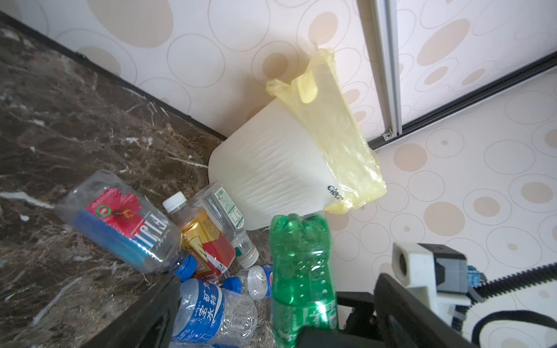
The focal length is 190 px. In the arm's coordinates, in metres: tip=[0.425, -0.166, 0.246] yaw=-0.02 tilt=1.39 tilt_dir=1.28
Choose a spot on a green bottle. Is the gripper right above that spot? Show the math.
Green bottle: pixel (304, 293)
Going straight down, the gripper lands at: (75, 337)
Offset right in the image ~ 0.081 m
Offset up in the image ~ 0.019 m
Image right, in the arm's axes = (cos(yaw), sin(yaw)) = (cos(-0.02), sin(-0.02)) = (1.000, -0.020)
Image up, in the arm's axes = (-sin(yaw), cos(yaw)) = (0.020, 1.000)
Move = offset right * image right + offset up * image up = 0.081 * (1.000, -0.020) + 0.019 * (0.020, 1.000) = (0.081, 0.017) m
Target = tip + move = (0.425, -0.166) + (0.081, 0.017) = (0.506, -0.149) m
Distance to move = sqrt(0.081**2 + 0.017**2) = 0.083 m
Lined up (within 0.02 m)? 0.083 >= 0.02, so no
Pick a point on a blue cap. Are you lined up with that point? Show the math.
Blue cap: pixel (233, 284)
Going straight down, the gripper lands at: (75, 337)
Offset right in the image ~ 0.165 m
Offset up in the image ~ 0.078 m
Image right, in the arm's axes = (cos(yaw), sin(yaw)) = (cos(-0.02), sin(-0.02)) = (1.000, -0.020)
Image up, in the arm's axes = (-sin(yaw), cos(yaw)) = (0.020, 1.000)
Move = offset right * image right + offset up * image up = 0.165 * (1.000, -0.020) + 0.078 * (0.020, 1.000) = (0.167, 0.075) m
Target = tip + move = (0.425, -0.166) + (0.167, 0.075) = (0.592, -0.091) m
Distance to move = sqrt(0.167**2 + 0.075**2) = 0.183 m
Lined up (within 0.02 m)? 0.183 >= 0.02, so no
